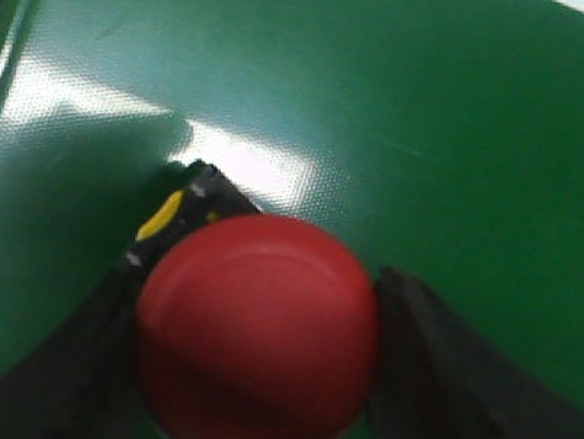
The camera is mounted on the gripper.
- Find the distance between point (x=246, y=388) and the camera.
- That's 4.5 inches.
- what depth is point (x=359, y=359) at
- About 4.6 inches from the camera.
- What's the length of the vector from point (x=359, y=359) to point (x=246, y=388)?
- Straight line: 0.7 inches.
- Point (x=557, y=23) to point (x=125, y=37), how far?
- Around 4.5 inches, point to point.
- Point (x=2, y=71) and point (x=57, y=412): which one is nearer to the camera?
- The closer one is point (x=57, y=412).
